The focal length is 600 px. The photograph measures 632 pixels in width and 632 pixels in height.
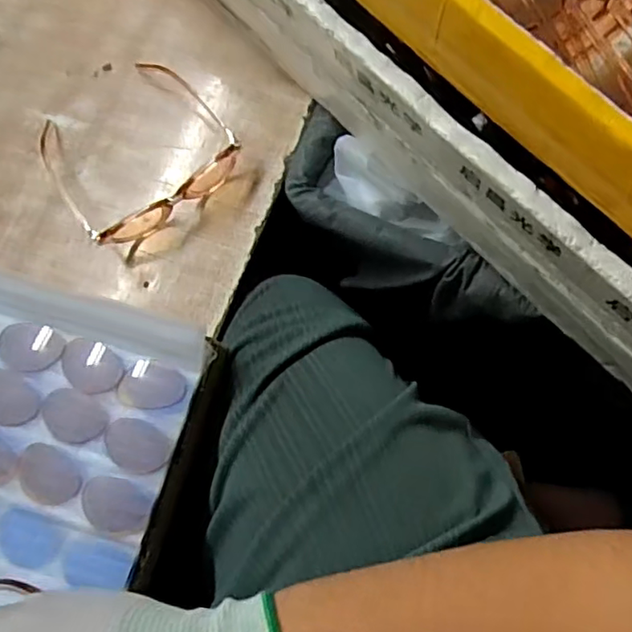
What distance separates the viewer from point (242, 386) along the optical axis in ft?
1.57

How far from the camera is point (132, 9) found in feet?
2.00

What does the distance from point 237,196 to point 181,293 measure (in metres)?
0.10

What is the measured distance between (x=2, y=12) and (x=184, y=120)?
23.9cm

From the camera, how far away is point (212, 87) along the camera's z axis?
23.10 inches

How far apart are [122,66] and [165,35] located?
0.169ft

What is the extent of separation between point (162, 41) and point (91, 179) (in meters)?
0.16

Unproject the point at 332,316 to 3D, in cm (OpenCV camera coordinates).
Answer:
(1.6, 0.0, 53.7)

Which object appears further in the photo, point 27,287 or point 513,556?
point 27,287

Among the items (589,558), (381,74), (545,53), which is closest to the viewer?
(589,558)

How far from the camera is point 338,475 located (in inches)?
16.61

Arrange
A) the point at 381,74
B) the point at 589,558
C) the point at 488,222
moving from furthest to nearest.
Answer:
the point at 488,222 > the point at 381,74 > the point at 589,558

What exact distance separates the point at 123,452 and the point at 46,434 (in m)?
0.06

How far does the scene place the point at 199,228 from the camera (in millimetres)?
548

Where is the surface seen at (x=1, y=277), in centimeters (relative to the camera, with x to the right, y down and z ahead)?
(-26.3, -3.3, 53.5)

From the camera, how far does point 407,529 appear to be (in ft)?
1.33

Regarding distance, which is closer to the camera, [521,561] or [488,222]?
[521,561]

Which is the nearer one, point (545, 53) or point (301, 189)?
point (545, 53)

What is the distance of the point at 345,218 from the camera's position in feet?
1.70

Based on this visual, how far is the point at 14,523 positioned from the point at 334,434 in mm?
239

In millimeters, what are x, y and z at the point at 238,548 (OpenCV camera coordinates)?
(-54, 168, 448)

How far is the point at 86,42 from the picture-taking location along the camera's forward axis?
0.61 m

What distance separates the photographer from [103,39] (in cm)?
60.6
